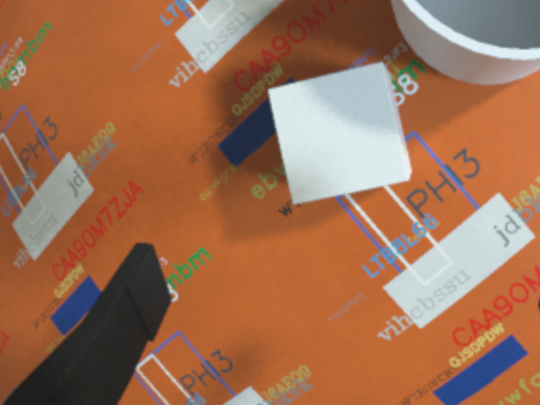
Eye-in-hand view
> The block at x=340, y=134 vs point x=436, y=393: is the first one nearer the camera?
yep
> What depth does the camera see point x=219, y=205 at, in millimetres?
approx. 252 millimetres
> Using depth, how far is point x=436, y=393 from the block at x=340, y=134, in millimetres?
approx. 143 millimetres
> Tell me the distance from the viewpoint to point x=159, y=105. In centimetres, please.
approx. 25.5 centimetres
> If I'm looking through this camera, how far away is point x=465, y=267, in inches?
approx. 8.7 inches
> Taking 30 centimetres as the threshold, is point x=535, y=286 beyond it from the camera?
nope
